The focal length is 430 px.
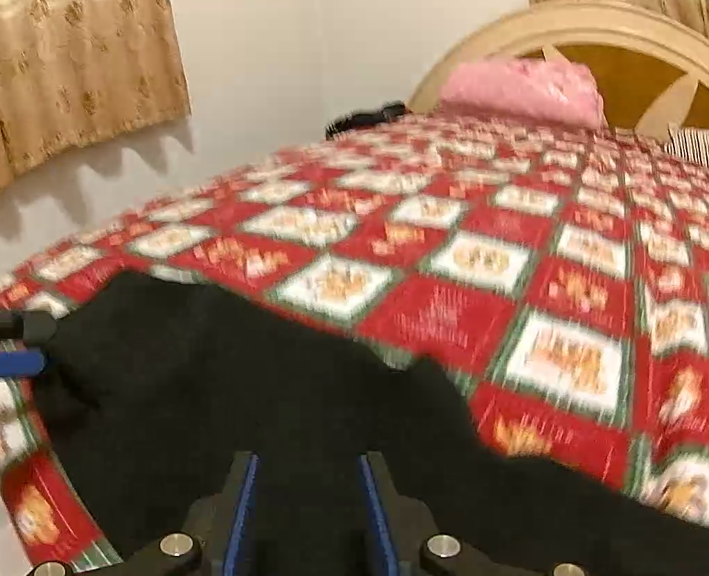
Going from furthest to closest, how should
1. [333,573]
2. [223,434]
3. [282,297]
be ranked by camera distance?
[282,297]
[223,434]
[333,573]

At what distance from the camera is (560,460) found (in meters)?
0.179

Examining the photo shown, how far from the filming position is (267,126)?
74.20 inches

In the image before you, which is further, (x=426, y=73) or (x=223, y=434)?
(x=426, y=73)

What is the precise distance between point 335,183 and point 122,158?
3.655 feet

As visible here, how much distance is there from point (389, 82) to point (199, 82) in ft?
2.991

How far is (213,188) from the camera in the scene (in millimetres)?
681

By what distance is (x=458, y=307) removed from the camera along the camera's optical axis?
0.305m

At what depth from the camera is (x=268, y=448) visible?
190 millimetres

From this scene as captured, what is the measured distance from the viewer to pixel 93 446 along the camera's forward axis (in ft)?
0.625

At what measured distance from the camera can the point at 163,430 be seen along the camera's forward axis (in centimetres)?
19.7

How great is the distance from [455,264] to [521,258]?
0.212 feet

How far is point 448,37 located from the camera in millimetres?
1688

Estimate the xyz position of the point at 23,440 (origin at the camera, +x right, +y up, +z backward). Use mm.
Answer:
(-214, -92, -202)

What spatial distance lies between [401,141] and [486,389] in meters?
0.840

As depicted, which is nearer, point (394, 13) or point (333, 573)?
point (333, 573)

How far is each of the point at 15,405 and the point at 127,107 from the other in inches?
53.04

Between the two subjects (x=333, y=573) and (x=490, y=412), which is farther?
(x=490, y=412)

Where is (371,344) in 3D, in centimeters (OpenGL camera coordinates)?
(1.1, -3.6, -27.3)

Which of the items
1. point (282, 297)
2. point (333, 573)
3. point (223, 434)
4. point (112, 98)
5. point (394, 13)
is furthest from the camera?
point (394, 13)

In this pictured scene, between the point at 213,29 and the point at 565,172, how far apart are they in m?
1.522

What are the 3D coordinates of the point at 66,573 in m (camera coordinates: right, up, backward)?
(-0.051, -0.050, -0.050)

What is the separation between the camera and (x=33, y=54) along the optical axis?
87.4cm
